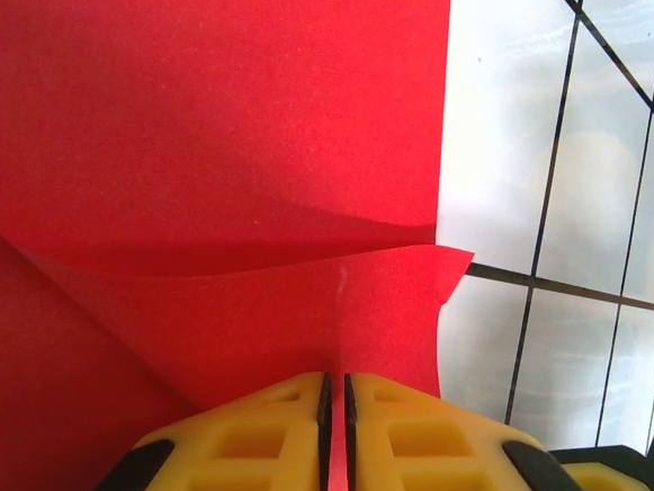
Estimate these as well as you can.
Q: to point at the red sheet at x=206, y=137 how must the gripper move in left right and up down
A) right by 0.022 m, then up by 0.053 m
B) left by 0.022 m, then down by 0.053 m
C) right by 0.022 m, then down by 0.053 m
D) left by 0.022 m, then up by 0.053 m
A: D
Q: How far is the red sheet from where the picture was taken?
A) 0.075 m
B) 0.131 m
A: A
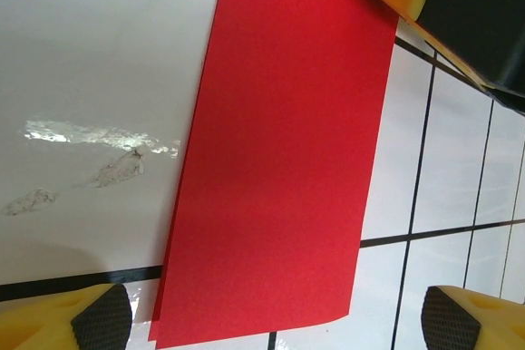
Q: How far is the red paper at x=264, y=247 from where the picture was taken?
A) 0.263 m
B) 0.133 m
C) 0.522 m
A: B
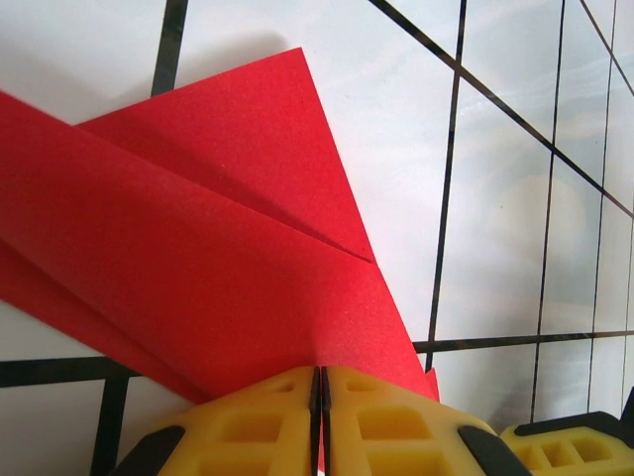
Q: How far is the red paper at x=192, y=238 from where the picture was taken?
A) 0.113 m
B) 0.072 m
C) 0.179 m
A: B
